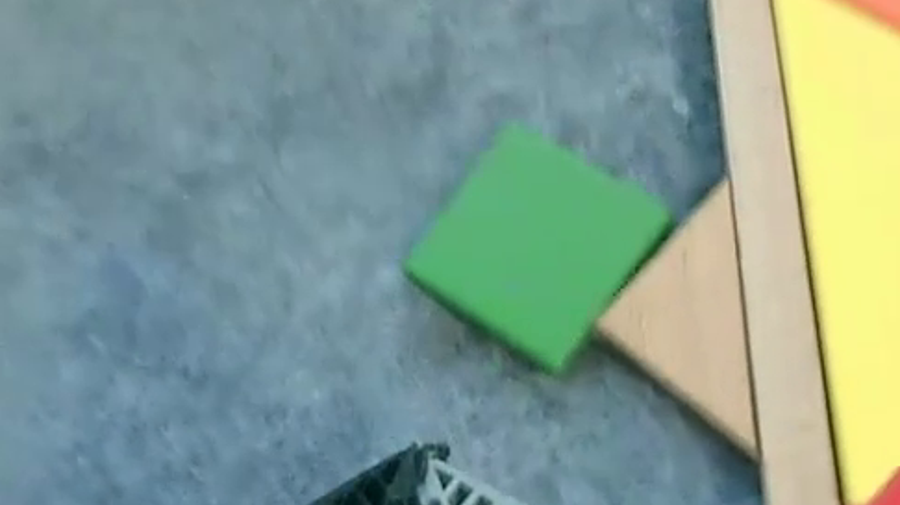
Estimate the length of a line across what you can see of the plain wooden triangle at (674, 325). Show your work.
Physical size ≈ 2.4 cm
Endpoints: (599, 334), (743, 318)
Size in the image = √((743 - 599)² + (334 - 318)²) = 145 px
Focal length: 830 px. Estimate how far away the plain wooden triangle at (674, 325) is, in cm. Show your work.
Distance from the camera = focal length · physical size / size in the image = 830 · 2.4 / 145 = 13.7 cm
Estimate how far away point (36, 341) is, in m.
0.191
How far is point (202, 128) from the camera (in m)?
0.193
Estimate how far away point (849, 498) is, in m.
0.128
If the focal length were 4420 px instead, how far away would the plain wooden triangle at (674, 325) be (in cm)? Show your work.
Distance from the camera = focal length · physical size / size in the image = 4420 · 2.4 / 145 = 73.2 cm
